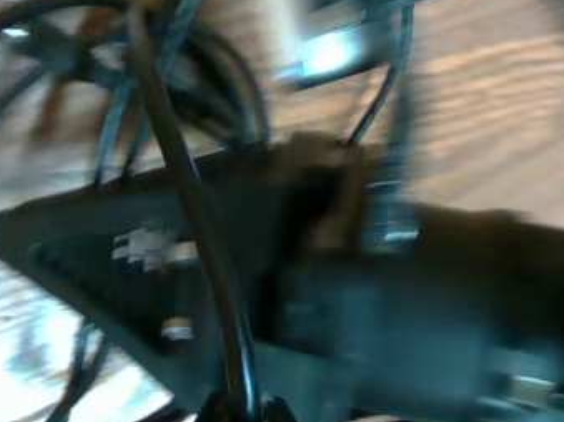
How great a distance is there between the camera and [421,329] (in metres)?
0.12

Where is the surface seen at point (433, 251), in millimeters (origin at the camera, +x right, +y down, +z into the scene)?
(34, 9, 122)

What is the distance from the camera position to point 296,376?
0.12 meters

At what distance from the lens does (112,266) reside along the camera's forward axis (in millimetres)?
147

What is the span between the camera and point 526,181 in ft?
1.20

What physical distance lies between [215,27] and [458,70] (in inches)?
5.64

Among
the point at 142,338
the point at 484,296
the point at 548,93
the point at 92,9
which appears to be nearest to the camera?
the point at 484,296

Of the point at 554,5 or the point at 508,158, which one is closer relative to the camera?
the point at 554,5

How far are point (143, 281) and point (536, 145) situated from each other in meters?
0.30

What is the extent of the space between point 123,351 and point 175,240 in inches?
1.34

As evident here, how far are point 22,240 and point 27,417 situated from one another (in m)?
0.12

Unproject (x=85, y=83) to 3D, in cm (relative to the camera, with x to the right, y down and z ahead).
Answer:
(-6.9, -4.5, 18.8)

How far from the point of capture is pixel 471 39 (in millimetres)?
285

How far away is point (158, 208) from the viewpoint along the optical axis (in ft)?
0.42

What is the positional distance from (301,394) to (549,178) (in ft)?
1.06

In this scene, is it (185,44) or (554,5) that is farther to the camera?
(554,5)

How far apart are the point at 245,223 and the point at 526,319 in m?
0.06

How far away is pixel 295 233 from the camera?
12.4cm

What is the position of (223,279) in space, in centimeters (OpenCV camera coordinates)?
(-1.0, 1.2, 9.3)

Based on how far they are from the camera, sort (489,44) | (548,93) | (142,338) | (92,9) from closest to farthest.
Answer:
(142,338) < (92,9) < (489,44) < (548,93)

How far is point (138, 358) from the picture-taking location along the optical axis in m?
0.14

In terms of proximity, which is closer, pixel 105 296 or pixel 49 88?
pixel 105 296

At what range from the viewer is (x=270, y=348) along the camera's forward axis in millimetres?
117
